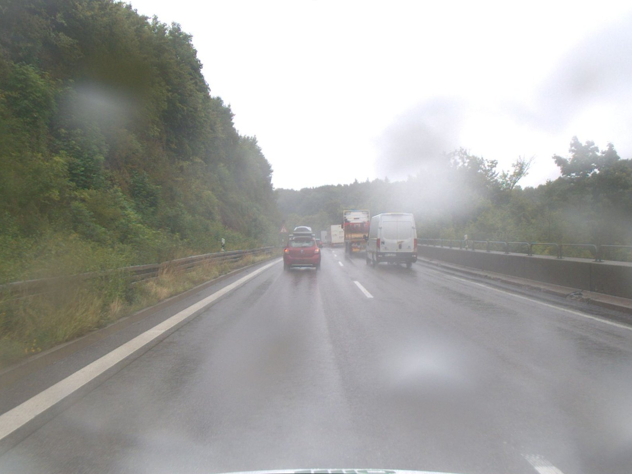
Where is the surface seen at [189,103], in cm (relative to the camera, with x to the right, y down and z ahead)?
(-1001, -1006, 5040)

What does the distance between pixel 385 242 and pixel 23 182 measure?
17140 mm

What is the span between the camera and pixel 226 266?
28.0 metres

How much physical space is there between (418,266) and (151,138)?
69.9 feet

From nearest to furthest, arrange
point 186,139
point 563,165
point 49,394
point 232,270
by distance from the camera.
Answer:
1. point 49,394
2. point 232,270
3. point 563,165
4. point 186,139

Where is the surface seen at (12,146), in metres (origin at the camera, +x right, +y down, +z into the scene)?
(-8.50, -2.41, 17.81)

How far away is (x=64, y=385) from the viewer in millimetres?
6506

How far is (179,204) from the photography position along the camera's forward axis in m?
40.6

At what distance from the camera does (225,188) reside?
75736 mm

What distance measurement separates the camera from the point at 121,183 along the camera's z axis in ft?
98.6

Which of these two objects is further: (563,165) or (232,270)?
(563,165)

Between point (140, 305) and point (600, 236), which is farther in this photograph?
point (600, 236)

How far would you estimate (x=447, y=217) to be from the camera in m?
53.5

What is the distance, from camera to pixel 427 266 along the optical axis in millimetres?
29776

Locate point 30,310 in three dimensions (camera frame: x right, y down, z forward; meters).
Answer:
(-3.62, 0.89, 8.06)

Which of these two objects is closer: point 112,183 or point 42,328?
point 42,328

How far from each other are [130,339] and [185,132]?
46.0 meters

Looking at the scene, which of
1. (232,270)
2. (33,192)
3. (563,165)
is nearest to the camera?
(33,192)

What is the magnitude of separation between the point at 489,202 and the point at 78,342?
51.9m

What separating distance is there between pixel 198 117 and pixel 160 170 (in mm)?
14293

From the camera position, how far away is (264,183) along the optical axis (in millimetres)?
79332

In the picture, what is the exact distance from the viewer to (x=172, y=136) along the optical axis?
50.4 meters

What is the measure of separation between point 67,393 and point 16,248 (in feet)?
29.8
